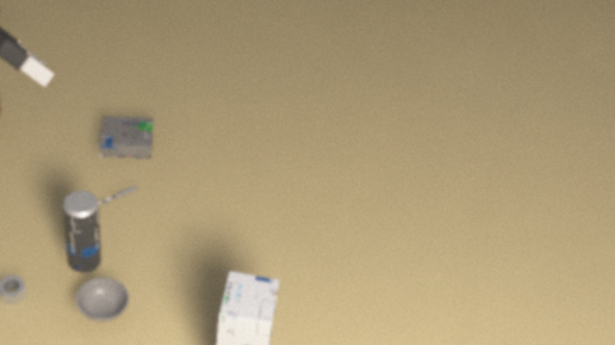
**Question:** What's the camera depth reading for the box at (126, 136)? In m, please. Digits only.
**Answer:** 1.70

**Question:** At what distance from the camera does the can at (82, 231) appear? In m, please. Digits only.
**Answer:** 1.45

**Question:** Which is closest to the camera between the point at (138, 250) and the point at (485, 150)?
**Answer:** point at (138, 250)

**Question:** Along the viewing direction, how far away is the point at (150, 128)? In m, please. Digits only.
**Answer:** 1.72

**Question:** How far does the point at (238, 333) lie from the point of view of this shot? In m, please. Digits only.
**Answer:** 1.28

**Question:** Which one's nearer, the point at (547, 26) or the point at (267, 313)?
**Answer:** point at (267, 313)

**Question:** please estimate depth for the point at (124, 41)
In m, please. Digits only.
**Answer:** 1.93

**Question:** Next, the distance between the can at (82, 231) and the box at (126, 136). In m, please. Digits only.
**Answer:** 0.30

